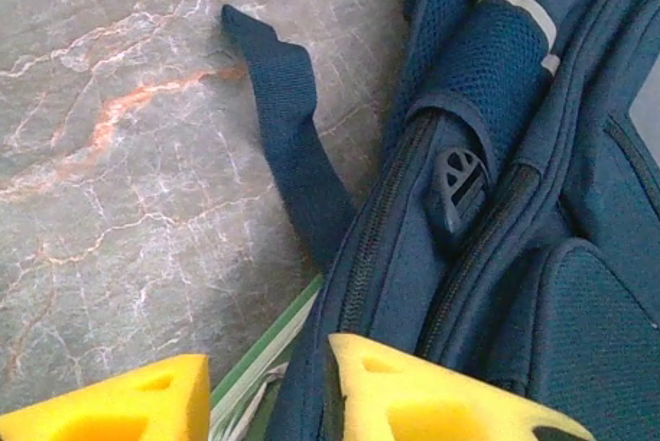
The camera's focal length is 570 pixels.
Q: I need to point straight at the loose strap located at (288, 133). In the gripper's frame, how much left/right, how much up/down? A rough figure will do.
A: right by 0.01 meters, down by 0.02 meters
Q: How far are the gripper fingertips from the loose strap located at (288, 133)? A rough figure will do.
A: 0.15 meters
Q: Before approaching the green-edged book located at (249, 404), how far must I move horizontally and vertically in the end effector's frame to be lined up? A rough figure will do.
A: left by 0.01 meters, down by 0.10 meters
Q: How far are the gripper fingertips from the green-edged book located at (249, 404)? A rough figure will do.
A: 0.12 meters
